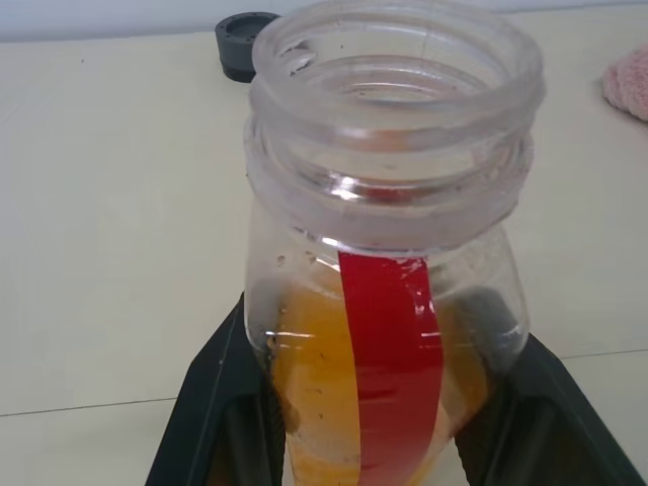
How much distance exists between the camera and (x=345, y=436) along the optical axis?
0.218 feet

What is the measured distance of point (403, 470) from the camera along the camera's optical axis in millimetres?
73

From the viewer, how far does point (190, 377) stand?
0.210 ft

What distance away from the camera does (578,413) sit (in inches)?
2.47

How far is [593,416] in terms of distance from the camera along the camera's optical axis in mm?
62

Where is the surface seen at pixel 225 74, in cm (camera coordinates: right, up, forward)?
(-9.1, 15.0, 35.4)

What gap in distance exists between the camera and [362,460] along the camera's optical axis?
0.07m

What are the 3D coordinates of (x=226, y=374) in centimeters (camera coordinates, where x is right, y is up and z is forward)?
(-1.6, -2.1, 6.4)

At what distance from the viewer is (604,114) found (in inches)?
12.47

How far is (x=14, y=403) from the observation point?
0.17m

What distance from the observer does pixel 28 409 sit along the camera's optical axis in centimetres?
17.3
